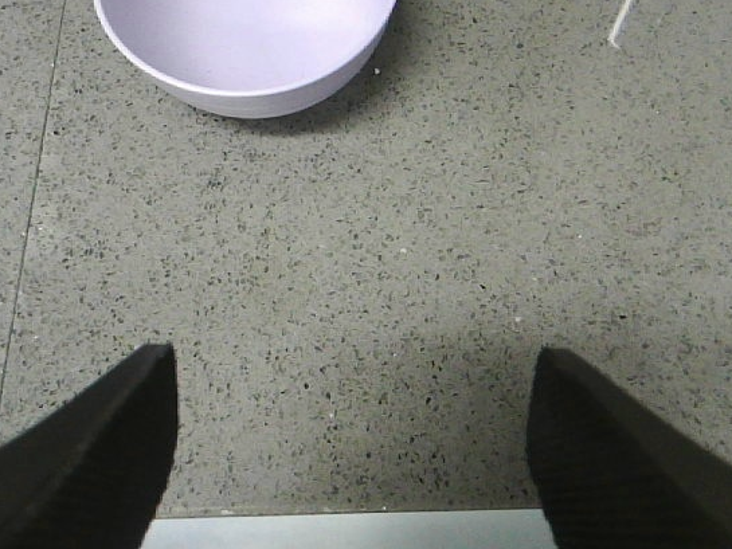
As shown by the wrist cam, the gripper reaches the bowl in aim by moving up.
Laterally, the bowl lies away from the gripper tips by five centimetres to the left.
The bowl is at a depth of thirty-four centimetres.
